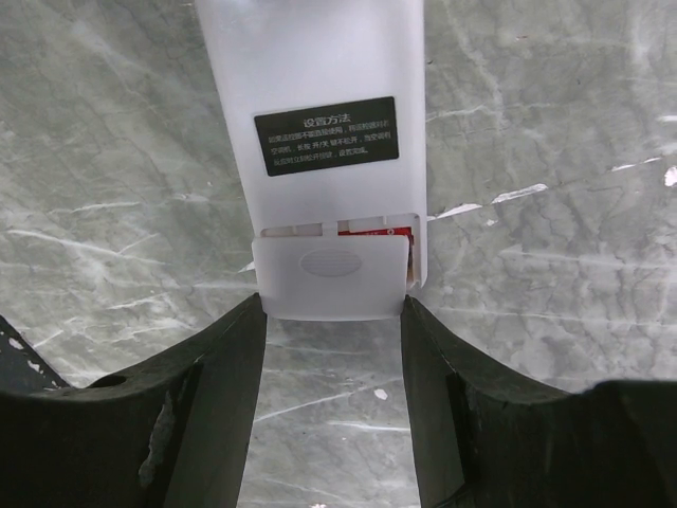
Guess how far the spot at pixel (311, 267) is from the lens. I need it in centimeters. Digits only.
13.5

Report the depth value at the spot at pixel (442, 217). I need it in centimeters. Digits only.
14.5

which one closer to camera, the spot at pixel (641, 144) or the spot at pixel (422, 71)?
spot at pixel (422, 71)

